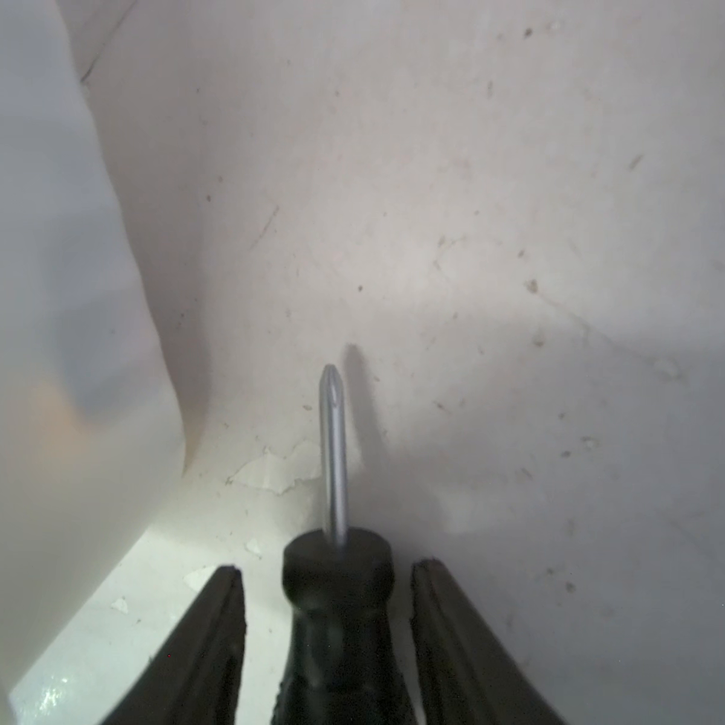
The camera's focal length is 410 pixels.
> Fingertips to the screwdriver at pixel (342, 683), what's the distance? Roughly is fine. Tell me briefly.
0.02 meters in a straight line.
